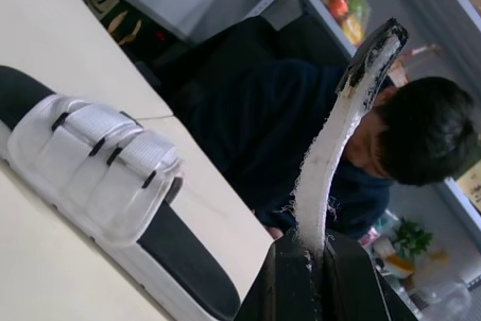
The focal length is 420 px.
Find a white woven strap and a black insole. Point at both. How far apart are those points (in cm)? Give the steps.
White woven strap: at (107, 170), depth ≈ 28.7 cm
Black insole: at (13, 93), depth ≈ 29.2 cm
Offset in the image plane ≈ 8.9 cm
Depth offset = 29.2 - 28.7 = 0.5 cm
Straight-line distance = √(offset in the image plane² + depth offset²) = √(8.9² + 0.5²) = 8.9 cm
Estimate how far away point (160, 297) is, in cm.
32.2
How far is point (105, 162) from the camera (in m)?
0.286
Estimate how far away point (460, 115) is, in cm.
81.8
